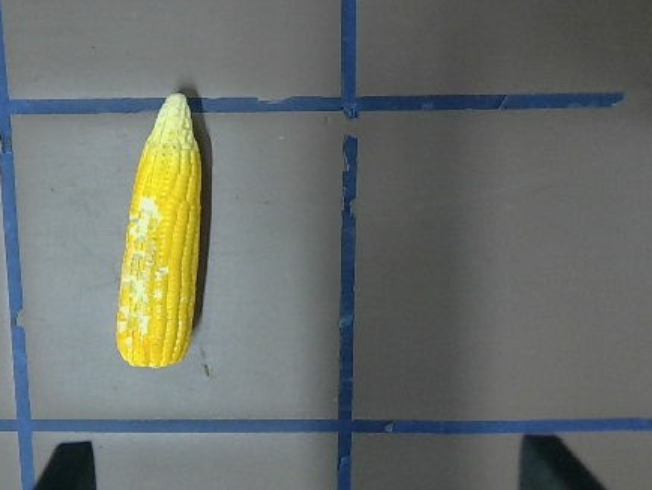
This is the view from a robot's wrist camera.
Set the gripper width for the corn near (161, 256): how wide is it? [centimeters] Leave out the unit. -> 4.7
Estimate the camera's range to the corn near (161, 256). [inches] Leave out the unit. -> 18.1
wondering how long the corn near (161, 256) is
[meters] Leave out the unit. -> 0.184
